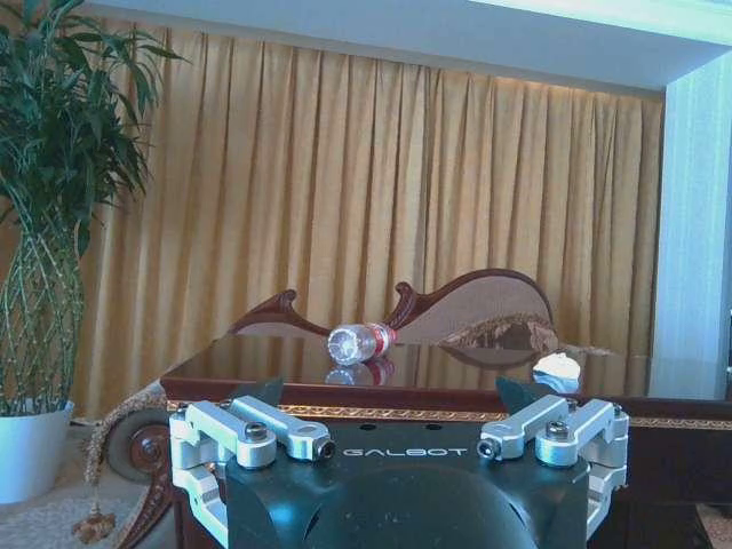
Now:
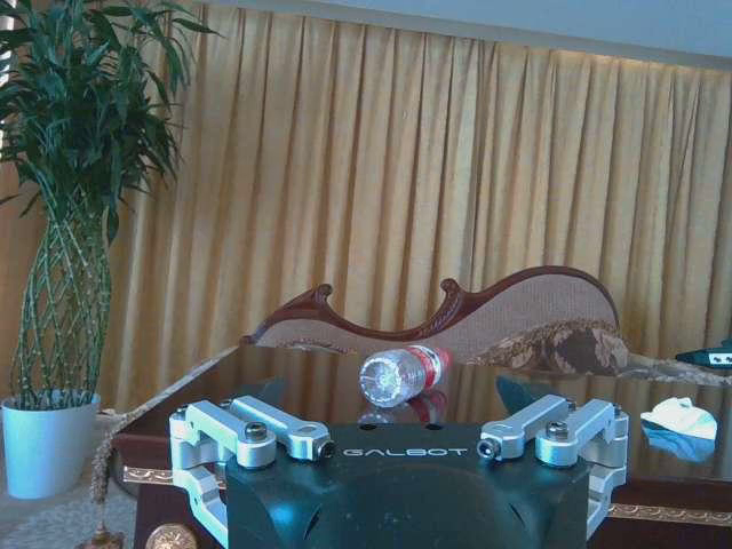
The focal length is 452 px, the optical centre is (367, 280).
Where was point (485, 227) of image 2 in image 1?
[435, 235]
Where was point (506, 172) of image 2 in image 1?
[452, 185]
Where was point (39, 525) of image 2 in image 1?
[20, 525]
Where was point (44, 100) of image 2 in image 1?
[22, 122]
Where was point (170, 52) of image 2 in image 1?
[139, 75]
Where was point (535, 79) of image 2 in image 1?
[476, 101]
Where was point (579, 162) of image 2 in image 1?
[517, 176]
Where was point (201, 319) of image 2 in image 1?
[170, 327]
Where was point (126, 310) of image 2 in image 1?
[94, 320]
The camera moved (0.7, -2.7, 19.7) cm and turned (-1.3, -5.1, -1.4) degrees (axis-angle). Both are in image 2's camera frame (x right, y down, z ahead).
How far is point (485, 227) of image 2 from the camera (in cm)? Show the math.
Same point in image 1: (435, 235)
Lens distortion: small
Without the rotation = (435, 235) rotated by (1.3, 5.1, 1.4) degrees = (478, 226)
Parallax in x = 478 - 485 = -7 px, too small to triangulate
Estimated depth ≈ 257.6 cm
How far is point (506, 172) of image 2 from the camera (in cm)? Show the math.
Same point in image 1: (452, 185)
Lens distortion: small
Without the rotation = (452, 185) rotated by (1.3, 5.1, 1.4) degrees = (498, 175)
Parallax in x = 498 - 506 = -8 px, too small to triangulate
Estimated depth ≈ 259.3 cm
